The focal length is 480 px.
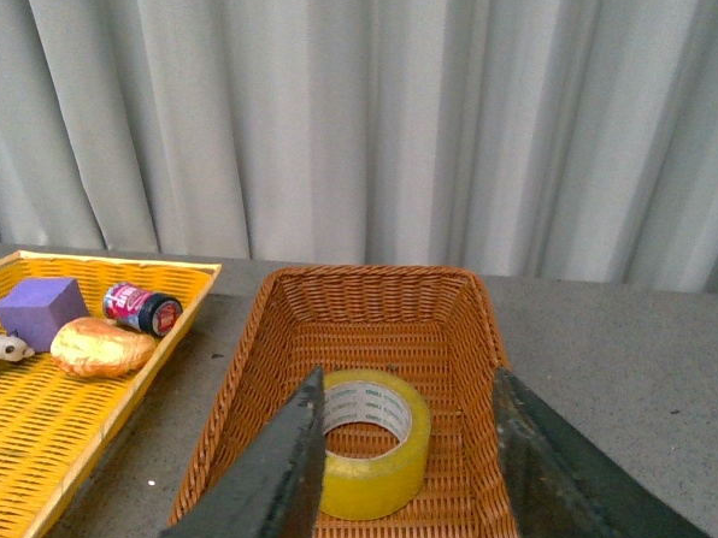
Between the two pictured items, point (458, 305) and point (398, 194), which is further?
point (398, 194)

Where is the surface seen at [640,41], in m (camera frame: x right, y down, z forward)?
(0.312, -0.253, 0.527)

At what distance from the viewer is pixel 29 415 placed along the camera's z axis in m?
0.442

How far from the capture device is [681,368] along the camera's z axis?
19.96 inches

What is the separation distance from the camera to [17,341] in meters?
0.486

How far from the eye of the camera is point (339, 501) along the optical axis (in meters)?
0.339

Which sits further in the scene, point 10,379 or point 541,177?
point 541,177

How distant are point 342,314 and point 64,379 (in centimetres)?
29.7

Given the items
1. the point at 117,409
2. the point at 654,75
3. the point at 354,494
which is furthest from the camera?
the point at 654,75

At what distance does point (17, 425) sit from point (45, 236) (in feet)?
1.337

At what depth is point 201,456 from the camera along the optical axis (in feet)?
1.084

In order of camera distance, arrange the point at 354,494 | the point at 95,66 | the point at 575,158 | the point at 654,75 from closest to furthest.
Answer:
the point at 354,494, the point at 654,75, the point at 95,66, the point at 575,158

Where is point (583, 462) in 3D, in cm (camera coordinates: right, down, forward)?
(3.3, 2.8, 6.9)

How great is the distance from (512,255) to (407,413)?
0.370 metres

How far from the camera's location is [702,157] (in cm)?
58.3

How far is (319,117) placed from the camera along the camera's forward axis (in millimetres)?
582

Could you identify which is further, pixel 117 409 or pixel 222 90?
pixel 222 90

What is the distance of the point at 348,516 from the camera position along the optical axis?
348 millimetres

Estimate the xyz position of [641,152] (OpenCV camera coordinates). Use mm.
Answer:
(339, -140, 571)

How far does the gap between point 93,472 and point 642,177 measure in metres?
0.668

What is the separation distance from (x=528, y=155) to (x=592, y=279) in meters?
0.209

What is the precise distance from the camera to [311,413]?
87 mm

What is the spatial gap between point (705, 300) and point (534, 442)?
27.50 inches
